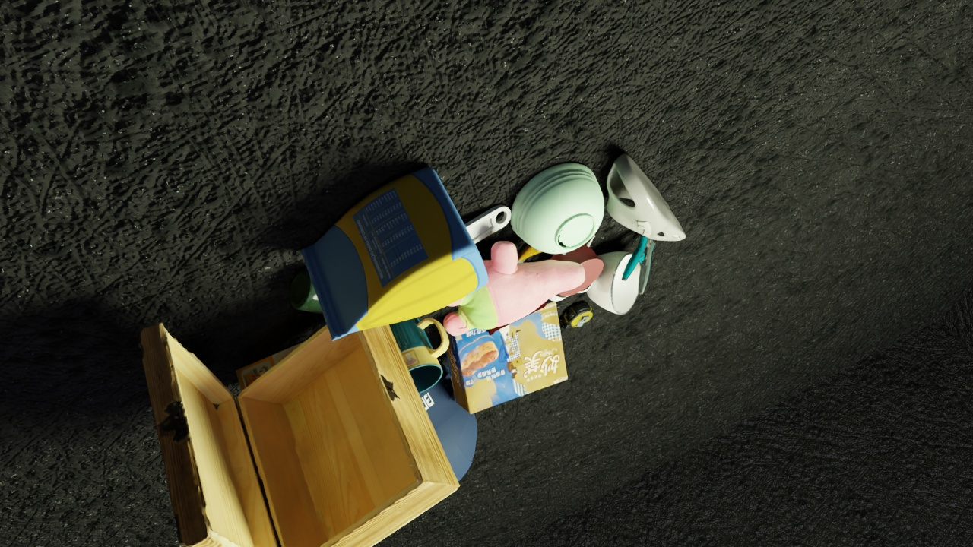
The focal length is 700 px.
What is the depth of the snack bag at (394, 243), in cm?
88.5
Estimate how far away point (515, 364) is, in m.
1.224
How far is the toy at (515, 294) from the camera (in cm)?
107.9
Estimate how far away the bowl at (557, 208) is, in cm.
105.2
